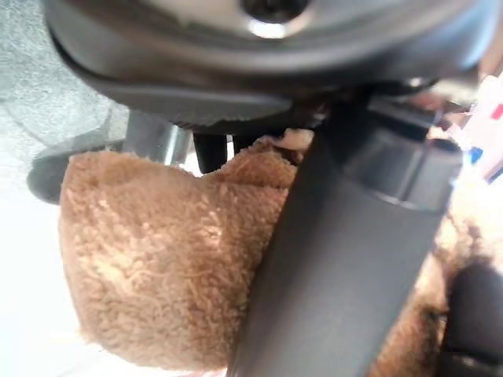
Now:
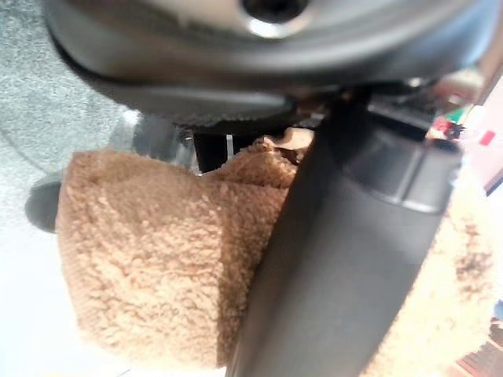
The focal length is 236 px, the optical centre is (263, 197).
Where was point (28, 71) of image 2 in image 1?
[23, 36]
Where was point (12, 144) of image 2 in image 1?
[10, 113]
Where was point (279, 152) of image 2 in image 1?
moved
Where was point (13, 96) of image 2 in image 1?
[8, 61]
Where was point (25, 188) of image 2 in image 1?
[26, 160]
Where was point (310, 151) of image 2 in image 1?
on the gripper
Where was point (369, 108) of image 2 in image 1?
on the gripper
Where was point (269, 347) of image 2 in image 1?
moved
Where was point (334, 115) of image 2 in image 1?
on the gripper
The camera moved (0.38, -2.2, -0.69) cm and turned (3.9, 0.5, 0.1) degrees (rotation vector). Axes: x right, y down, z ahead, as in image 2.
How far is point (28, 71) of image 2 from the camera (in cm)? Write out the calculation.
In image 1: (23, 36)
Lens distortion: too large to triangulate
Depth by eye ≈ 38.7 cm
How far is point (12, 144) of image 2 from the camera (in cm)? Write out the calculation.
In image 1: (10, 113)
Lens distortion: too large to triangulate
Depth by eye ≈ 41.5 cm
